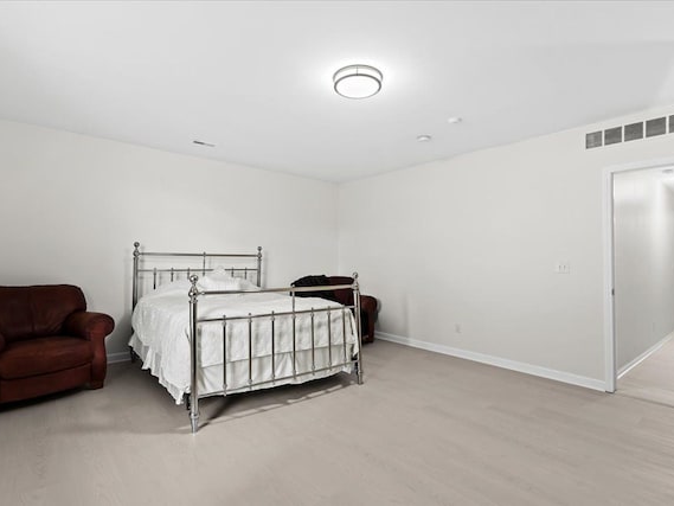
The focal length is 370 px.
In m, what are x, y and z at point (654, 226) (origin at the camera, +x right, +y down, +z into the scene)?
(4.71, -0.39, 5.44)

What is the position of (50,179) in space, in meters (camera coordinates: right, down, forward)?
(-3.23, -0.83, 4.19)

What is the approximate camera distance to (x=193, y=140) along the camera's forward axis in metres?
4.49

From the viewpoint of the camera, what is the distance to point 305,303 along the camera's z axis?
3.79 meters

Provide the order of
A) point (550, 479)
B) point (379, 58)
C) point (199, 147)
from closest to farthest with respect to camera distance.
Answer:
point (550, 479), point (379, 58), point (199, 147)

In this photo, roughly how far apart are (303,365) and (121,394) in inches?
68.3

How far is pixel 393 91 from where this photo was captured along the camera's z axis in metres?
3.12

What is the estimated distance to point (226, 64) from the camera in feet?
8.90

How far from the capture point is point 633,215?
4.62 metres

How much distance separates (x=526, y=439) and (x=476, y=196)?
118 inches

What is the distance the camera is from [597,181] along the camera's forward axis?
12.1 feet

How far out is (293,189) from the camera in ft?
20.6

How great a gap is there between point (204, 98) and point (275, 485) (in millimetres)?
3074

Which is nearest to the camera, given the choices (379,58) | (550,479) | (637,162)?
(550,479)

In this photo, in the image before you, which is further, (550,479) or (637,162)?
(637,162)

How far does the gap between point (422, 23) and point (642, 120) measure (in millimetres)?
2667

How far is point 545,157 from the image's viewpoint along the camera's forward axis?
409 cm

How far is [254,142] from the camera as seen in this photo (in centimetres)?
456

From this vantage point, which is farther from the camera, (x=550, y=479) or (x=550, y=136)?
(x=550, y=136)

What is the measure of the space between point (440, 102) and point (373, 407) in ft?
9.07

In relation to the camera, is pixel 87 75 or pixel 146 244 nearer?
pixel 87 75

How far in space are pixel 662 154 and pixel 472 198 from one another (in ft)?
6.23

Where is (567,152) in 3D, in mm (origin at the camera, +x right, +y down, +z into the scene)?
(2466, -1075, 3923)
